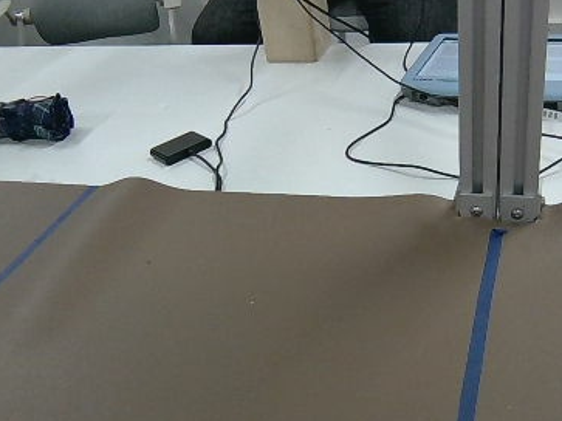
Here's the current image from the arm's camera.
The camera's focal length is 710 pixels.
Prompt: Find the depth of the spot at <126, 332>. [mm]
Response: Close to 535 mm.

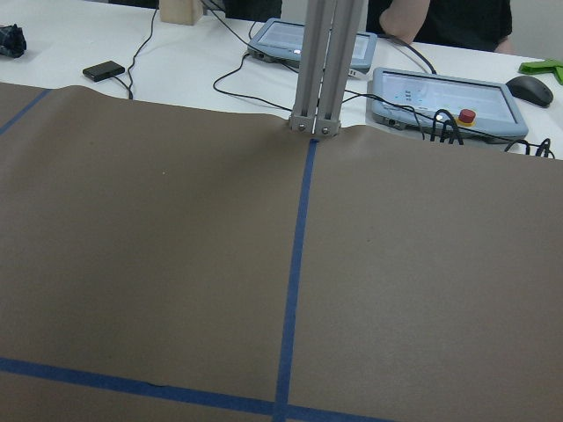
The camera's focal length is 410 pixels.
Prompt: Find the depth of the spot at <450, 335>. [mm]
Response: Close to 361 mm.

